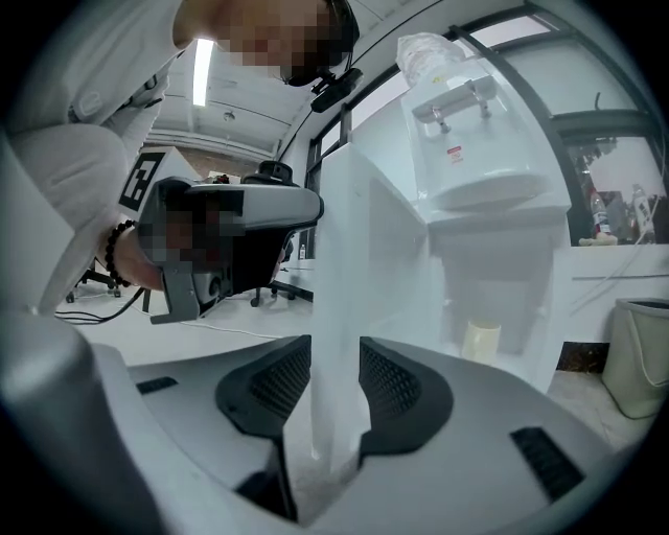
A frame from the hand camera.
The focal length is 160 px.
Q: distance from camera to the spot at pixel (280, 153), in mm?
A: 2970 mm
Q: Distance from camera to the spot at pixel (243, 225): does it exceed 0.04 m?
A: yes
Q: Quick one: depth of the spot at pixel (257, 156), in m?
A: 2.814 m
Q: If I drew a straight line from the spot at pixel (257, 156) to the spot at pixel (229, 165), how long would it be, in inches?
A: 25.3 in
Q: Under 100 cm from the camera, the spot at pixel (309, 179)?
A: no
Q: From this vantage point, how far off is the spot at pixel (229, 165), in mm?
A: 2718 mm
